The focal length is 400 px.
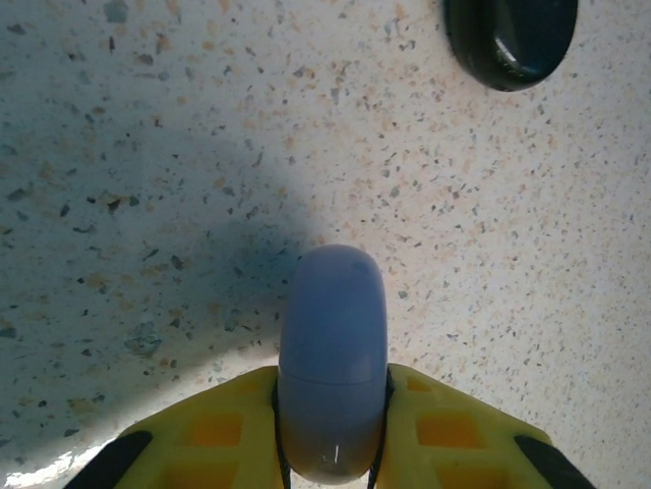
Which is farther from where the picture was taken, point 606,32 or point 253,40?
point 606,32

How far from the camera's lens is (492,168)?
15.1 cm

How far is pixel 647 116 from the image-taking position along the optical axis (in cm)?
21.3

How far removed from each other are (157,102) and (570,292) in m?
0.20

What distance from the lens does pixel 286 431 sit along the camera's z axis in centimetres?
6.8

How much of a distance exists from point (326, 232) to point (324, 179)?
15 millimetres

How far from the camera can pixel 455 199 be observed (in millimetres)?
142

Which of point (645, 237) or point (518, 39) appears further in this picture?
point (645, 237)

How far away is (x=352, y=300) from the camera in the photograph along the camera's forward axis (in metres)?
0.07

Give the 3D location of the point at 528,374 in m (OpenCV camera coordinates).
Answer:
(0.098, 0.063, 0.189)

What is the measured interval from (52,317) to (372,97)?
0.323ft

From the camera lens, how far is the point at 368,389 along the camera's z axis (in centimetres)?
6.6

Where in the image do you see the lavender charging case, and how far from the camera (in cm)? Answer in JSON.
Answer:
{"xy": [333, 346], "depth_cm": 6.6}

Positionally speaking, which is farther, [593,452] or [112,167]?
[593,452]

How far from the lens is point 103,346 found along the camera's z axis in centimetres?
8.9

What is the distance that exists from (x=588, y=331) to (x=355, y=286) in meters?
0.20

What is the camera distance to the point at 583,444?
237 millimetres

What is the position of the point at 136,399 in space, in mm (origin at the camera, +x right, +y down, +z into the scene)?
(-45, 37, 95)
